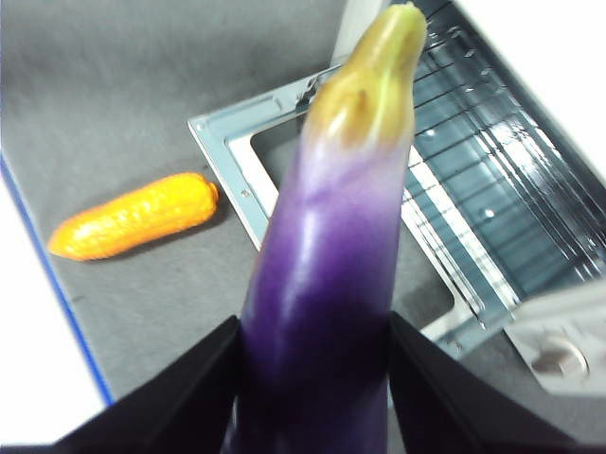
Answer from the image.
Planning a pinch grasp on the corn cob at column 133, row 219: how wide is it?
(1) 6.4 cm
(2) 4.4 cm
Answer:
2
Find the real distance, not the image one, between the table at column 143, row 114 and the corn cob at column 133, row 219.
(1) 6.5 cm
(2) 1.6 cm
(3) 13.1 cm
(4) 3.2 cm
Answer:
3
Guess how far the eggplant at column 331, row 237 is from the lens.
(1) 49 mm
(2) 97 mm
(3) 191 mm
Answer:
2
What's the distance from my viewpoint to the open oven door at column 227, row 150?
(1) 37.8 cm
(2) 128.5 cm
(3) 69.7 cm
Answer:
1
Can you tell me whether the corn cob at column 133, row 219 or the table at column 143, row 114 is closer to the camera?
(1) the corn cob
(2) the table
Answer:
1
